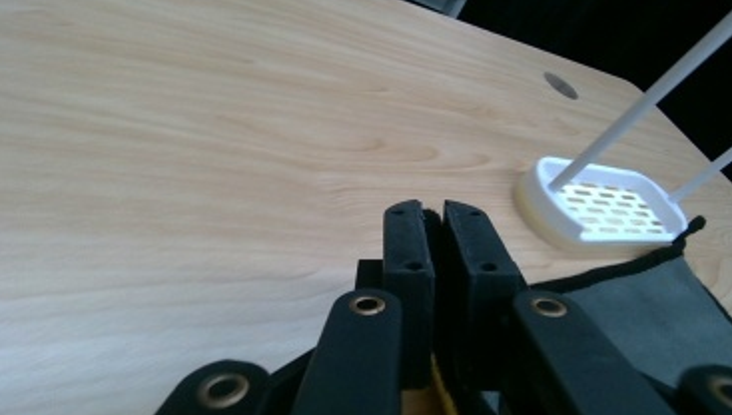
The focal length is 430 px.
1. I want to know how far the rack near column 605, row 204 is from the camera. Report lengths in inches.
about 12.8 inches
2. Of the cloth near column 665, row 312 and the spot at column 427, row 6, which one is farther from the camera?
the spot at column 427, row 6
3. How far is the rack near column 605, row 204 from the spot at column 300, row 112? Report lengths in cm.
about 23.9 centimeters
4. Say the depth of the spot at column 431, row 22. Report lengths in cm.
about 45.6 centimeters
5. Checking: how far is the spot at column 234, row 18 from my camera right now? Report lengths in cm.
about 29.9 centimeters
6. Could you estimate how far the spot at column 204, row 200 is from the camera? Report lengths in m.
about 0.193 meters
